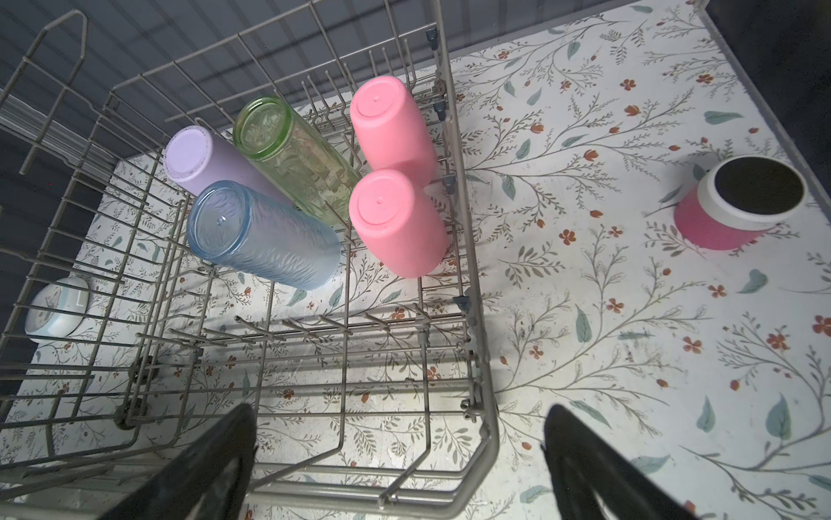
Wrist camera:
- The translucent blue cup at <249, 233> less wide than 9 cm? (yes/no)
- yes
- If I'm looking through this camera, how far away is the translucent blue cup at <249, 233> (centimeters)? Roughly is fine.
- Depth: 24 cm.
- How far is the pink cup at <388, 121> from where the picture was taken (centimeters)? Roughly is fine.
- I'd estimate 27 cm.
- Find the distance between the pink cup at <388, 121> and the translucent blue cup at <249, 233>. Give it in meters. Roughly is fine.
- Around 0.15 m, point to point.
